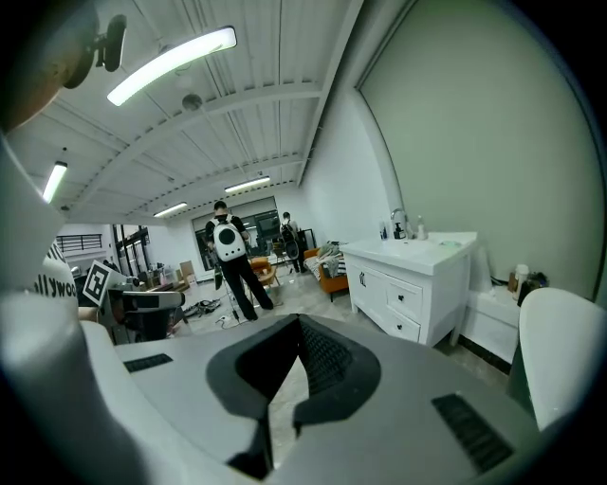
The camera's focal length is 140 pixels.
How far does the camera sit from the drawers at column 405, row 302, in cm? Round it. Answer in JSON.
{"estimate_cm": 68}
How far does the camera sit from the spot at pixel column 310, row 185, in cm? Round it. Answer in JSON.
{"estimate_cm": 388}
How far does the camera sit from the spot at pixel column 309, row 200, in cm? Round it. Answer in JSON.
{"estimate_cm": 448}
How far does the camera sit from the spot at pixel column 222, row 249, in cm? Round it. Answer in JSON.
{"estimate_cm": 145}
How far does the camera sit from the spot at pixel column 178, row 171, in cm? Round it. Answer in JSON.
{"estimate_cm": 232}
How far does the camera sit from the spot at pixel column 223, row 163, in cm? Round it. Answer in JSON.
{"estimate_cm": 274}
